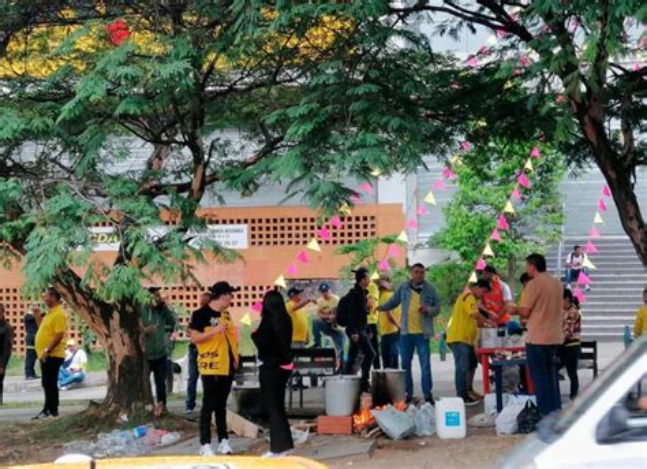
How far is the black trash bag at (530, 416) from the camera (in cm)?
1177.3
